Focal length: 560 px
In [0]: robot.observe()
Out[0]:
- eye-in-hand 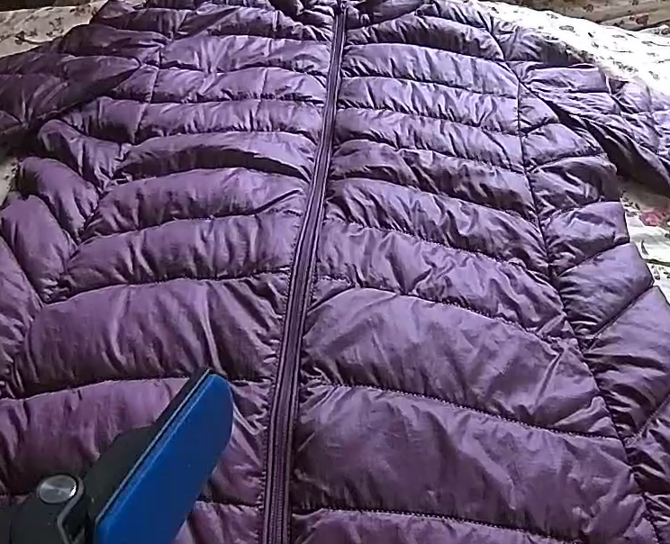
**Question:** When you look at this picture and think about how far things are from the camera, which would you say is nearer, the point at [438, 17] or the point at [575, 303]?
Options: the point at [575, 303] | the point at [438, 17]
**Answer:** the point at [575, 303]

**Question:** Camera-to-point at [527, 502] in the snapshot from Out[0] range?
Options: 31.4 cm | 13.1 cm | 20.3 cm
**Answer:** 20.3 cm

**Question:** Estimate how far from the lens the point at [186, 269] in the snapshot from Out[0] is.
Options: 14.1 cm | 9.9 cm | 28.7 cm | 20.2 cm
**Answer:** 28.7 cm

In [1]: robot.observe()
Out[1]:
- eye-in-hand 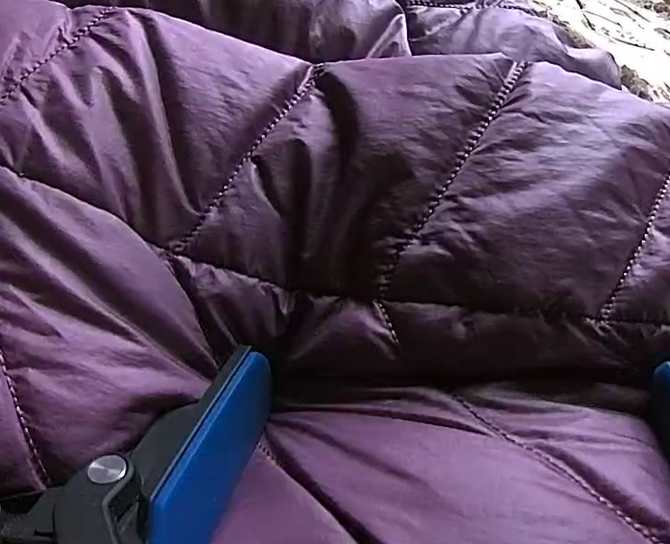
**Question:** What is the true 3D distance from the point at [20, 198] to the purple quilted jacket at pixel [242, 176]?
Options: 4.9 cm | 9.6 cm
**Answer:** 4.9 cm

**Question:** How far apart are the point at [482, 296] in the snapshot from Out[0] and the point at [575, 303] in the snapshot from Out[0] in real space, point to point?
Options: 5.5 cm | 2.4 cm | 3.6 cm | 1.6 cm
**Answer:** 5.5 cm

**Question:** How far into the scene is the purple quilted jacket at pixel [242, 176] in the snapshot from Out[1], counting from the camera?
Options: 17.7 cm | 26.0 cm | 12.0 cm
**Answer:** 12.0 cm

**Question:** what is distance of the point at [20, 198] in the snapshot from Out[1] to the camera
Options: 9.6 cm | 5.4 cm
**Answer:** 9.6 cm

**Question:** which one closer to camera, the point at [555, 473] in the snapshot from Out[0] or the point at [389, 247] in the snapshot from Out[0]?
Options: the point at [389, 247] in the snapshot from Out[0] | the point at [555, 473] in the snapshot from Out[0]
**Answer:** the point at [555, 473] in the snapshot from Out[0]

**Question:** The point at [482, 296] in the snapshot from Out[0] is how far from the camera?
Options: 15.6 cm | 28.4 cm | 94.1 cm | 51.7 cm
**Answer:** 28.4 cm

